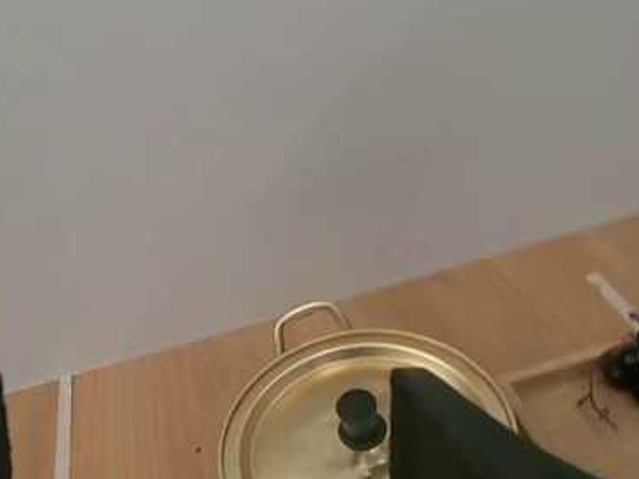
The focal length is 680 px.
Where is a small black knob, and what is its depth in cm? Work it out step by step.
Position in the image: (360, 415)
Endpoints: (359, 388), (364, 452)
Apparent span = sqrt((364 - 359)^2 + (452 - 388)^2) = 64 px
Physical span: about 3.5 cm
Distance = focal length * physical span / apparent span = 680 * 3.5 / 64 = 37.2 cm
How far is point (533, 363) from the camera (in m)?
0.493
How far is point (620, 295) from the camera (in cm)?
52.8
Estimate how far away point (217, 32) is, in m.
0.443
